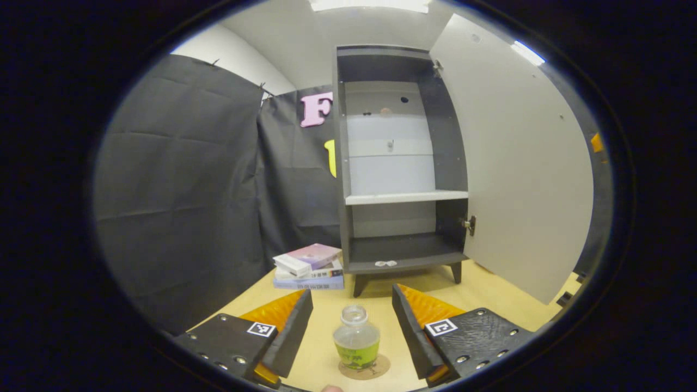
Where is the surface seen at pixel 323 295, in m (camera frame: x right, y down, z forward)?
(-0.082, 0.376, 0.500)

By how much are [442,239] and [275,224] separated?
1.02 metres

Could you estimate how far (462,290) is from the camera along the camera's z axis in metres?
0.40

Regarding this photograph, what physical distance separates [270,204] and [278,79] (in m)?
2.53

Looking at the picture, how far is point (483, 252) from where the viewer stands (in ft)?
1.07

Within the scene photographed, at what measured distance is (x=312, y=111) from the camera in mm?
1193

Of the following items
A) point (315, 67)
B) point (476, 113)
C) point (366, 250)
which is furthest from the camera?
point (315, 67)

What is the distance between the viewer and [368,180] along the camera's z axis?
714 mm

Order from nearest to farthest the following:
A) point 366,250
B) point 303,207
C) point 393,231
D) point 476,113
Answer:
1. point 476,113
2. point 366,250
3. point 393,231
4. point 303,207

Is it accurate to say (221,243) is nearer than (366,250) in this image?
No

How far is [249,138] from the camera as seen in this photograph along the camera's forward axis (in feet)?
3.56

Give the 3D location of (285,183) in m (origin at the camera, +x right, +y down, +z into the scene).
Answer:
(-0.425, -0.107, 1.116)

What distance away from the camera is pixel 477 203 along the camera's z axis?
368mm

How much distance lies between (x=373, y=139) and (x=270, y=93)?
1406mm

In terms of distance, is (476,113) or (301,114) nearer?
(476,113)

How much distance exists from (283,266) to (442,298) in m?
0.56

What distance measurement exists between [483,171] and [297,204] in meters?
1.02

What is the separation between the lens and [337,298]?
48.1 cm

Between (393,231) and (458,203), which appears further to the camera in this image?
(393,231)

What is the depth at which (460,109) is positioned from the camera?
0.37 meters

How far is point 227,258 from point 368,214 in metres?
0.84

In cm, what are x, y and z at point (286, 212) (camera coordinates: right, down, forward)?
(-41.0, 10.8, 109.7)

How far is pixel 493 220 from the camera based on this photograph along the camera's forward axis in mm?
298
